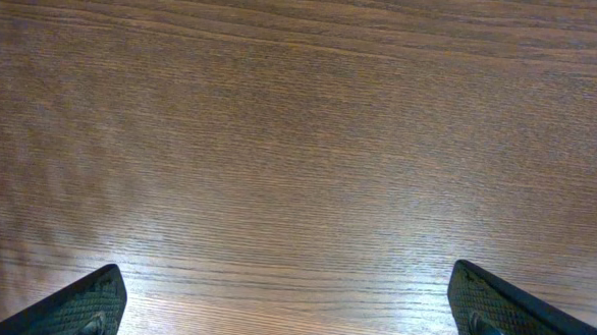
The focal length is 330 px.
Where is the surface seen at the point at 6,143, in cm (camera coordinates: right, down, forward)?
(-18.3, -1.5, 20.0)

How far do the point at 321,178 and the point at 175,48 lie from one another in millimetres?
109

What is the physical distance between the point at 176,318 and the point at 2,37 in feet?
0.681

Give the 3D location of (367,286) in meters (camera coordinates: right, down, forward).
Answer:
(0.045, 0.079, 0.220)

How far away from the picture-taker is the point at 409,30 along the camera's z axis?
0.169 metres

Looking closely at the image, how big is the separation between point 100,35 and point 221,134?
8.5 centimetres

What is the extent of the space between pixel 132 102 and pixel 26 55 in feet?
0.214

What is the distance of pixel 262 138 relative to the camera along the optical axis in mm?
191

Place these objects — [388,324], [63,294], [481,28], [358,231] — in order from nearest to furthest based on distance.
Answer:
[63,294] < [481,28] < [358,231] < [388,324]

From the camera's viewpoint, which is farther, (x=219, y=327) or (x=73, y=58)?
(x=219, y=327)

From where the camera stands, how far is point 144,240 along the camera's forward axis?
0.218m

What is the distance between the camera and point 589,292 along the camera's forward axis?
8.37 inches

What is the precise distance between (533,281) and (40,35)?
0.329 metres

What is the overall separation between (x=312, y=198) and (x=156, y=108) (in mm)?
105

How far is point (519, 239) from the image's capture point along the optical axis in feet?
0.667

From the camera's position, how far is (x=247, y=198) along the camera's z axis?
20.4 cm

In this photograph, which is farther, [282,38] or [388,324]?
[388,324]

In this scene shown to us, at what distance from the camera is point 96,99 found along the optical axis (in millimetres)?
188

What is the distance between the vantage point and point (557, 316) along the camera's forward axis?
0.065 metres

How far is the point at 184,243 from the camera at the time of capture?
0.712ft

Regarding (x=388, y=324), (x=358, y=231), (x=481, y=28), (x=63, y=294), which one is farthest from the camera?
(x=388, y=324)

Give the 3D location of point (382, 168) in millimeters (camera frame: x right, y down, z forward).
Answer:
(48, 1, 193)

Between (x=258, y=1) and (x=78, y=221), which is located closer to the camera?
(x=258, y=1)
